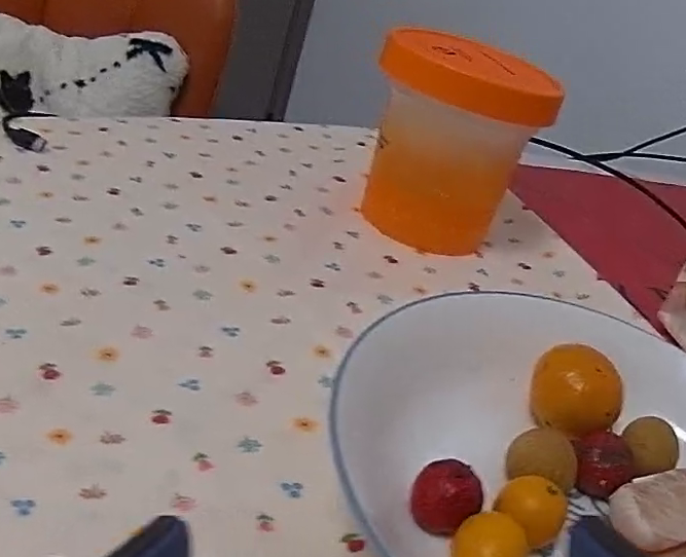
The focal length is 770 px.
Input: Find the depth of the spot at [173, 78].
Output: 30.1 inches.
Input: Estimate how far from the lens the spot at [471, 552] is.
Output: 8.6 inches.
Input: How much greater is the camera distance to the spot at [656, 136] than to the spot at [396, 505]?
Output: 29.1 inches.
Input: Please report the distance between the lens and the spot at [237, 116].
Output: 73.4 inches.
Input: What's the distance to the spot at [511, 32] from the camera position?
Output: 47.7 inches.
